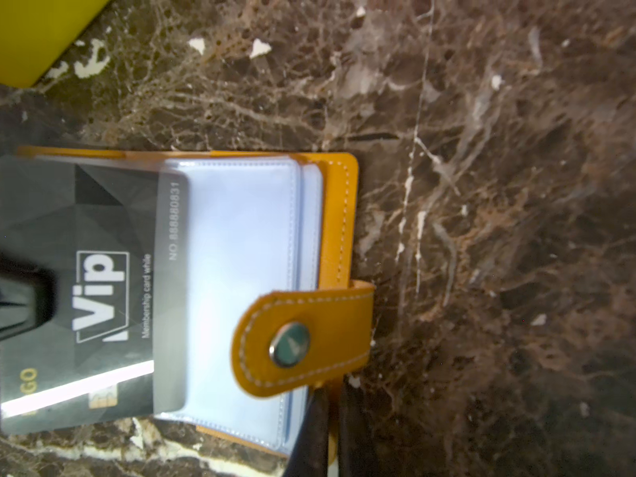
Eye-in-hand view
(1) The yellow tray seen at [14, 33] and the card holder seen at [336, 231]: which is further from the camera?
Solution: It's the yellow tray.
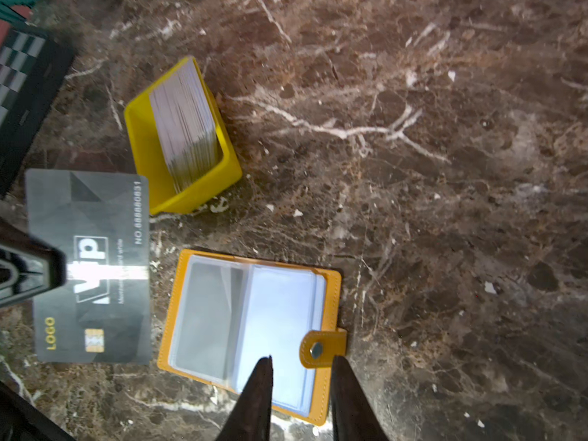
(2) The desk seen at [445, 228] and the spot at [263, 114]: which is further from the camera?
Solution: It's the spot at [263, 114].
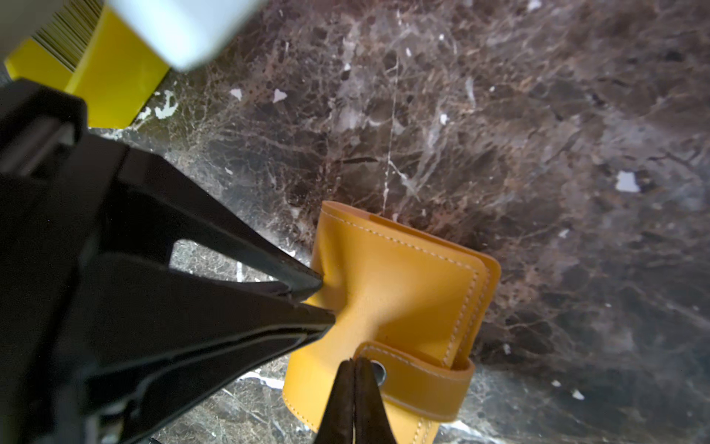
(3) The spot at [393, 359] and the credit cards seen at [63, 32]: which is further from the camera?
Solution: It's the credit cards seen at [63, 32].
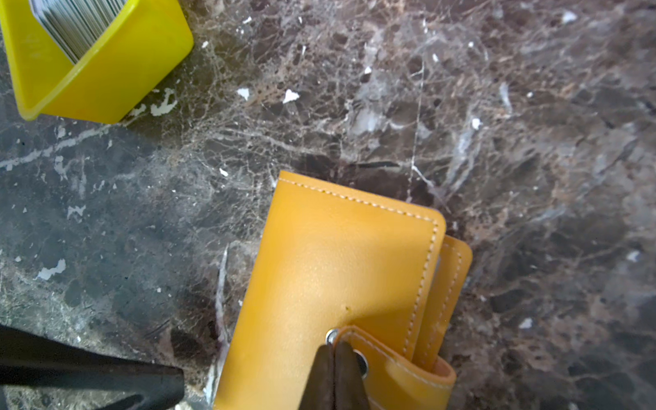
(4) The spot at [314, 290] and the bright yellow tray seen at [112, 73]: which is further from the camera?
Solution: It's the bright yellow tray seen at [112, 73].
